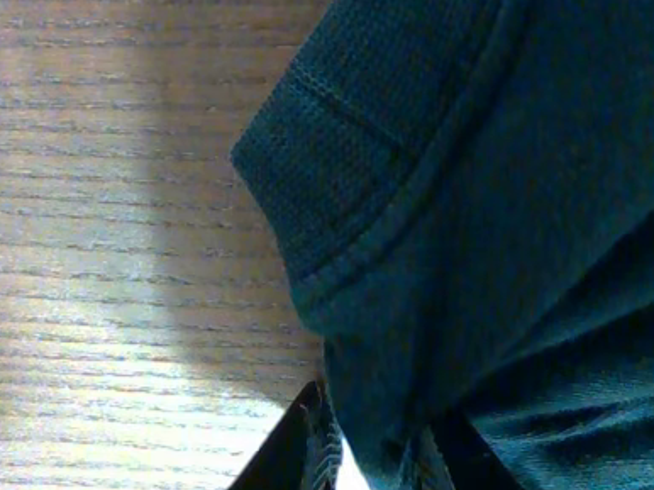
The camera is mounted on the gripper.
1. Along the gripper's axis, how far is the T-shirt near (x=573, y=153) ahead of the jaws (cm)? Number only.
0.6
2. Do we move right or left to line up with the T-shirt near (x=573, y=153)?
right
